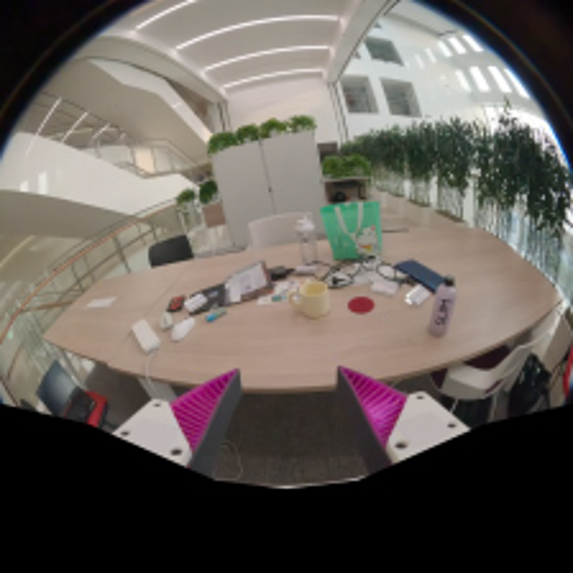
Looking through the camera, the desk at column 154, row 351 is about 68 cm away.
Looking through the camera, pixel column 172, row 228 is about 482 cm away.
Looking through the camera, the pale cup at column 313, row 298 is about 69 cm away.
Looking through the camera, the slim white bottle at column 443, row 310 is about 48 cm away.
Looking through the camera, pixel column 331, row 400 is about 152 cm away.
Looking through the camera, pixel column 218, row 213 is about 333 cm away.
